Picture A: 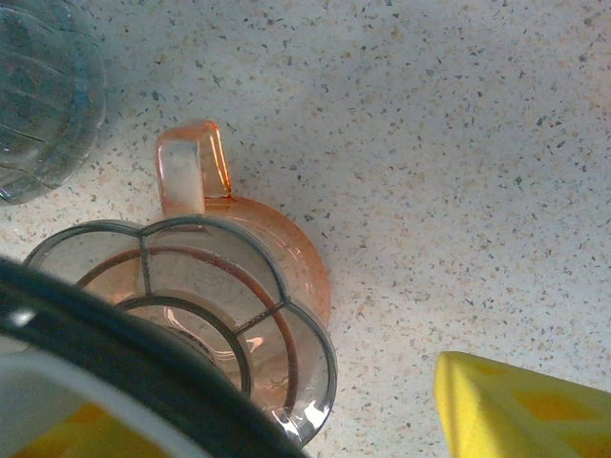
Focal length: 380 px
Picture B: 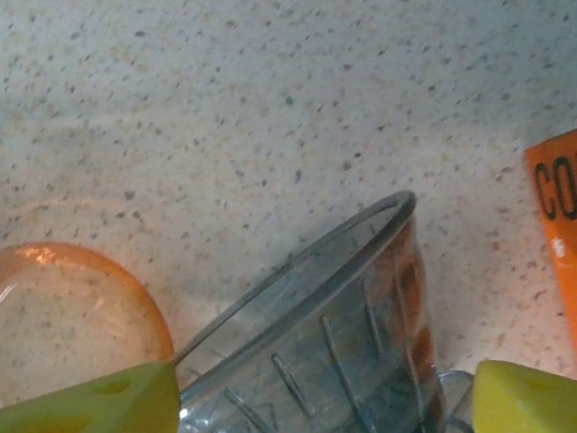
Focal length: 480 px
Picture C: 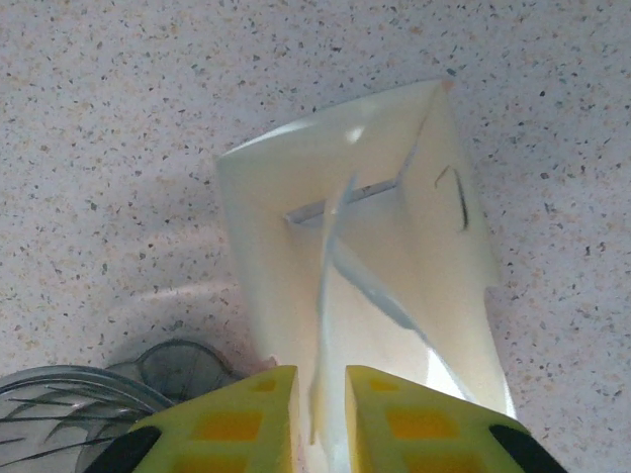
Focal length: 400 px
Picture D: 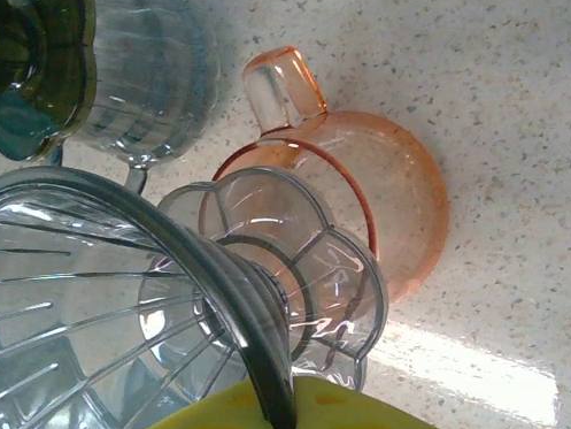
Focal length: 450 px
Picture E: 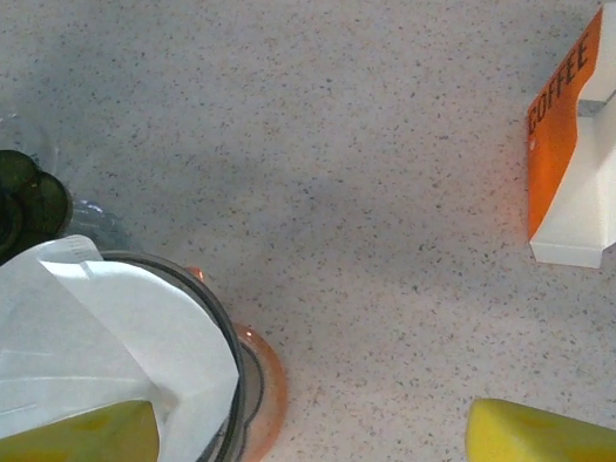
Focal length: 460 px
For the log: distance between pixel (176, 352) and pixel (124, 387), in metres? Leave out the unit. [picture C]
0.083

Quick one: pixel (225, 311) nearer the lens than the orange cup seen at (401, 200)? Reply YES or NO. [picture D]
YES.

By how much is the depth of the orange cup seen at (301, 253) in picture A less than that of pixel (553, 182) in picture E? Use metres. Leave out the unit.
0.111

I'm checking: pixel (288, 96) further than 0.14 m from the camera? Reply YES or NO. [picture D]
YES.

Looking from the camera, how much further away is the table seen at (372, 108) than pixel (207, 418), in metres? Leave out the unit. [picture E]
0.239

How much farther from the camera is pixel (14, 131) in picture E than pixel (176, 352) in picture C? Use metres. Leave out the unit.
0.205

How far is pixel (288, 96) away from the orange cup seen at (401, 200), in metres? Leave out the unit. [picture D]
0.079

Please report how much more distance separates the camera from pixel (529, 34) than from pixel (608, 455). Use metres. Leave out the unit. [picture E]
0.341

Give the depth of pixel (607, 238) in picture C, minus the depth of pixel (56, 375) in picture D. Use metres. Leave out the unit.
0.044

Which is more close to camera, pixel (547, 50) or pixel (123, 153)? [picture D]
pixel (547, 50)

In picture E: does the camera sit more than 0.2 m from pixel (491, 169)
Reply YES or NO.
YES.

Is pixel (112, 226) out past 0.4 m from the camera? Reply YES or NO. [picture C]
NO.

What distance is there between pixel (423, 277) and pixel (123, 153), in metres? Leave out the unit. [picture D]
0.179

